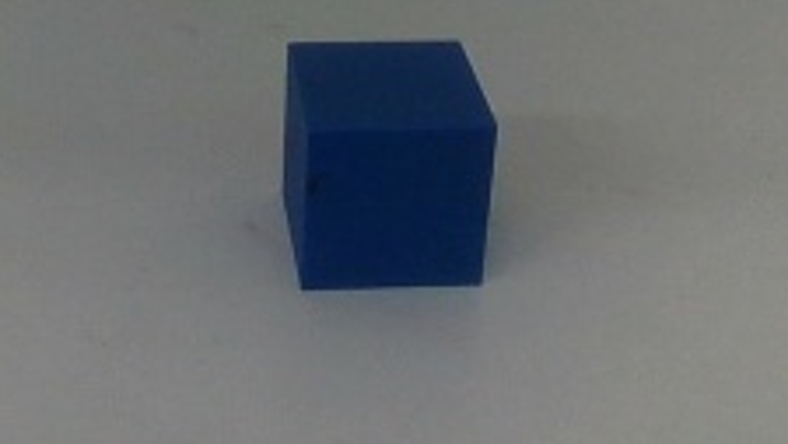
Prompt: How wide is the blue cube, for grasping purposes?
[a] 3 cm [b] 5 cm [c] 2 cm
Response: b

